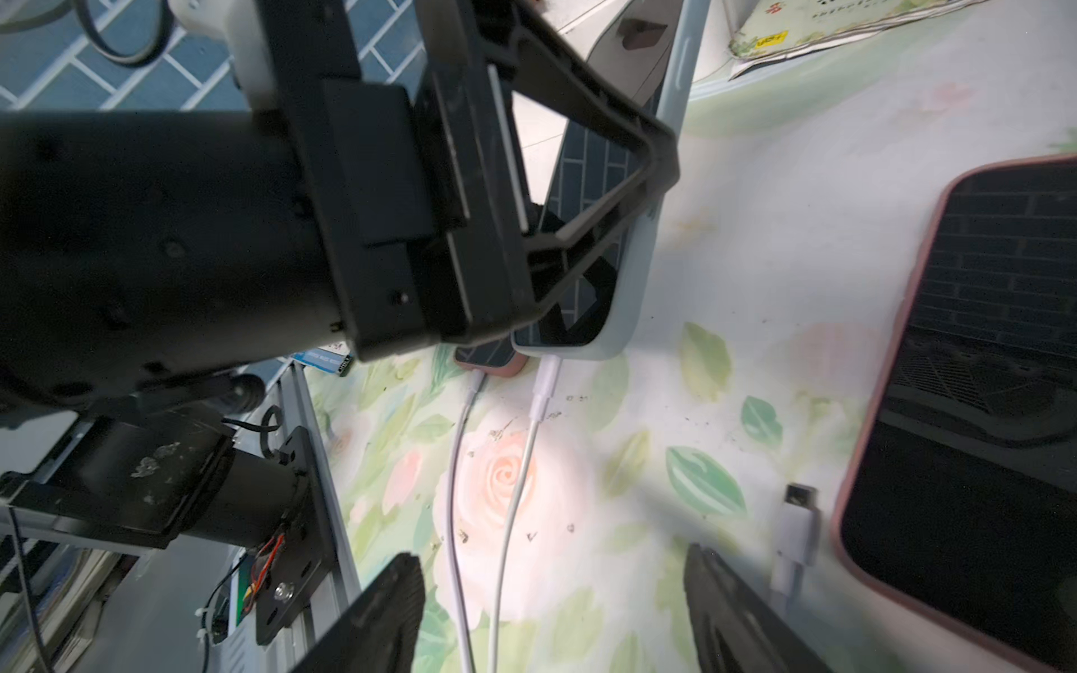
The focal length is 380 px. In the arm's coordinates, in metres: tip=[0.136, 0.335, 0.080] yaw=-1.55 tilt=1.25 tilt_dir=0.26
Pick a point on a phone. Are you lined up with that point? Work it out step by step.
Phone: pixel (955, 515)
Where the gripper would land if lowered straight down: (657, 609)
Offset right in the image ≈ 0.091 m
Offset up in the image ≈ 0.013 m
Image right, in the arm's axes = (cos(yaw), sin(yaw)) = (cos(-1.55), sin(-1.55)) = (0.021, -1.000)
Image up, in the arm's axes = (-sin(yaw), cos(yaw)) = (1.000, 0.021)
Move = offset right × image right + offset up × image up = 0.091 × (0.021, -1.000) + 0.013 × (1.000, 0.021) = (0.015, -0.091) m
Goal = tip + move = (0.136, 0.335) + (0.015, -0.091) = (0.151, 0.244) m
Length of the move = √(0.015² + (-0.091)²) = 0.092 m
Lined up (within 0.02 m)? 0.092 ≥ 0.02, so no
